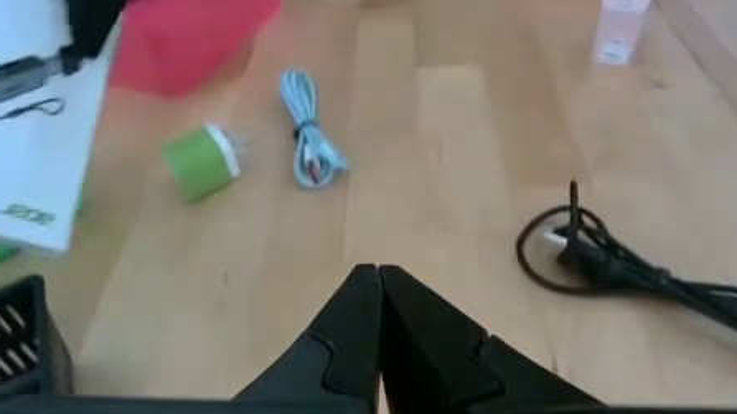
straight-line distance the surface at (483, 264) to the surface at (469, 312) (centimeters): 3
the surface at (668, 32) → the surface at (266, 192) length (centimeters): 32
shallower of the surface at (7, 213) and the surface at (483, 264): surface at (7, 213)
the surface at (582, 112) observed depth (centimeters): 36
distance from camera to the surface at (452, 301) (centimeters): 27
